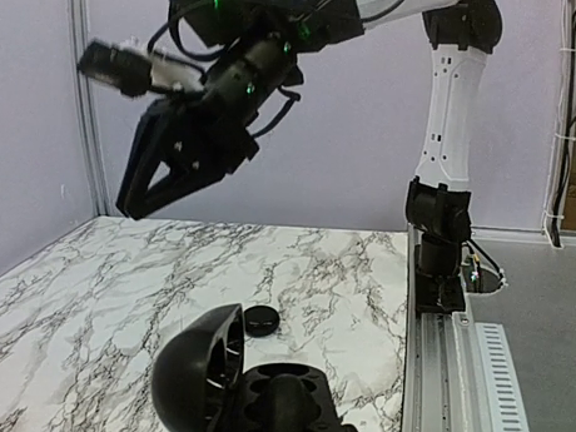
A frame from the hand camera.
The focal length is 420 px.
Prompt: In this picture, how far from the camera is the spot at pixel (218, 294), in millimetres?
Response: The spot at pixel (218, 294) sits about 597 millimetres away.

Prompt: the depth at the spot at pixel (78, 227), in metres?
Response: 0.923 metres from the camera.

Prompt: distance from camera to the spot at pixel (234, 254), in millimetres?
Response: 716 millimetres.

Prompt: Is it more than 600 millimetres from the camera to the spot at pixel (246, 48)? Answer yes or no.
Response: No.

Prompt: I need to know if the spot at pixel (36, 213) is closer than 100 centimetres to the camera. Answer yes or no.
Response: Yes.

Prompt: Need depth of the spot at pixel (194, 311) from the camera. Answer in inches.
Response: 21.9 inches from the camera.

